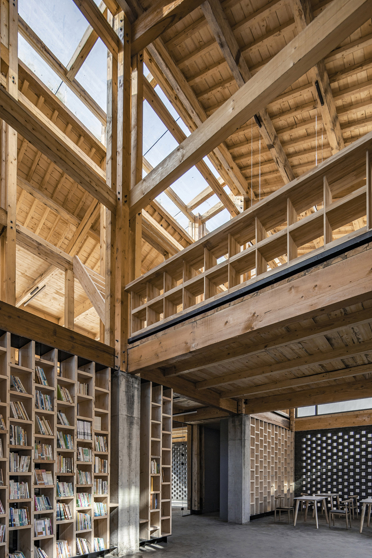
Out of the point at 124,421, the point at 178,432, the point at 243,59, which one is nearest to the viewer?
the point at 124,421

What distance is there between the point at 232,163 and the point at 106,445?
6.38 metres

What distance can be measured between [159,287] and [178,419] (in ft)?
18.1

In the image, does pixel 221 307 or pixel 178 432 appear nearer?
pixel 221 307

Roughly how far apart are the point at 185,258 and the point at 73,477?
2.99m

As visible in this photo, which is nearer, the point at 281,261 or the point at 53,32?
the point at 53,32

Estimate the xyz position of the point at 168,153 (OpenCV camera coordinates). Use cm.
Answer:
(-37, -264, 942)

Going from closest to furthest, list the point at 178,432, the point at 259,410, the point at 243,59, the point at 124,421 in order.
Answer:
the point at 124,421
the point at 243,59
the point at 259,410
the point at 178,432

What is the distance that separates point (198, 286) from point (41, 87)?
480 cm

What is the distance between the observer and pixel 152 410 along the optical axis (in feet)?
22.7

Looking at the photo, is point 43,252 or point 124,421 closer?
point 124,421

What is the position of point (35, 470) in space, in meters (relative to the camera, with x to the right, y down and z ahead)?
(-1.63, 2.09, 4.82)

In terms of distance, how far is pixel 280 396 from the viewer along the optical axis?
911 cm

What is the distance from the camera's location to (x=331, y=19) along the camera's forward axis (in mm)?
4290

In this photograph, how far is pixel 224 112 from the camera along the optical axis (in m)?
5.40

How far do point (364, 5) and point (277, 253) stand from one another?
2.43 meters

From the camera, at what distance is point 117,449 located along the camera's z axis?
19.3 ft

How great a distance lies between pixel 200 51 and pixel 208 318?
4799 mm

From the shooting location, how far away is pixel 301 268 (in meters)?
4.17

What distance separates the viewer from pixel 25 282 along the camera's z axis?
10637mm

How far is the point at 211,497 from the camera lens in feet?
36.9

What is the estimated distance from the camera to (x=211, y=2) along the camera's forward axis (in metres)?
6.35

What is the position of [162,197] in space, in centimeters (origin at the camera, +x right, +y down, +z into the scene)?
(-54, -188, 1034)
